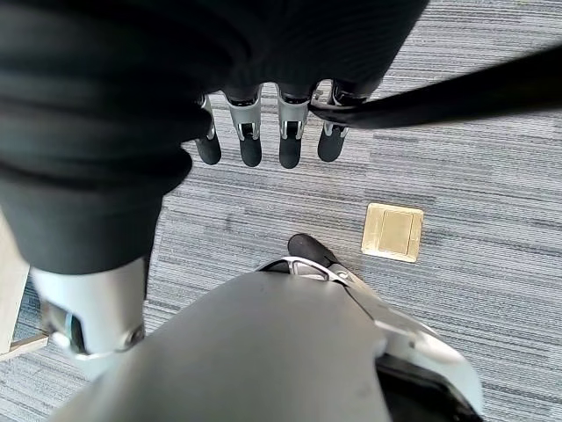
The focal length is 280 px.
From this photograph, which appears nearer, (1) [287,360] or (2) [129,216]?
(2) [129,216]

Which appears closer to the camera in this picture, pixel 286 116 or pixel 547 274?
pixel 286 116

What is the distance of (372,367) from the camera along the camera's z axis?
3.57 inches

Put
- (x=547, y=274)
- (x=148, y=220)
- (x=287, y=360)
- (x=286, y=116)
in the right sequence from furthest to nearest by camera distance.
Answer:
(x=547, y=274)
(x=286, y=116)
(x=287, y=360)
(x=148, y=220)

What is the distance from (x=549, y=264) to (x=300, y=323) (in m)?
0.62

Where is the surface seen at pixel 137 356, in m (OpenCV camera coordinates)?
(-0.034, 0.035, 0.073)

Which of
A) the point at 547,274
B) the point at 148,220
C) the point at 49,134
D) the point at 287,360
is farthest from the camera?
the point at 547,274

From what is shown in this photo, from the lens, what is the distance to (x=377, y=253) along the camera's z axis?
546 mm

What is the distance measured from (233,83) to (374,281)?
550mm

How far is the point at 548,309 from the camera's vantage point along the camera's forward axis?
484mm

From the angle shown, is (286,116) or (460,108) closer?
(460,108)

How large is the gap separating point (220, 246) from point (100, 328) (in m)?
0.55

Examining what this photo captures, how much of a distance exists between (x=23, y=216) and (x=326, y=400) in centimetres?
7.5

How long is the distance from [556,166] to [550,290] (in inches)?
8.80

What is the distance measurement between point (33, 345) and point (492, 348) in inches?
37.76

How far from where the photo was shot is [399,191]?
538mm

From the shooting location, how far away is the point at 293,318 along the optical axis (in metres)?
0.11

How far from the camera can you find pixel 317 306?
12.5 cm

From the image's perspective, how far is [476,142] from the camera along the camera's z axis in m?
0.52

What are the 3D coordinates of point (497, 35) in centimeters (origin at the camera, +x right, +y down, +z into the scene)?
(44.1, -35.9, 51.8)

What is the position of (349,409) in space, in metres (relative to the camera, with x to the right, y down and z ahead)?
(0.021, 0.046, 0.069)

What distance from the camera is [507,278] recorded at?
50.2 centimetres

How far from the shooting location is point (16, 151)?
0.04 metres
